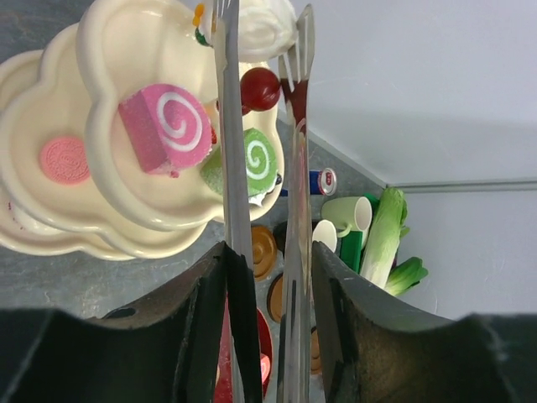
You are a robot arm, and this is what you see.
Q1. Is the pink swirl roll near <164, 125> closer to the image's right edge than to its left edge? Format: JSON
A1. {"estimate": "no"}

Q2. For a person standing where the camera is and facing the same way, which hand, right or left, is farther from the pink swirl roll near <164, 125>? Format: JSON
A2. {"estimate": "right"}

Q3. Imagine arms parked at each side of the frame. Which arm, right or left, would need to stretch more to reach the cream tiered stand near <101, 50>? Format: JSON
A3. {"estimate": "right"}

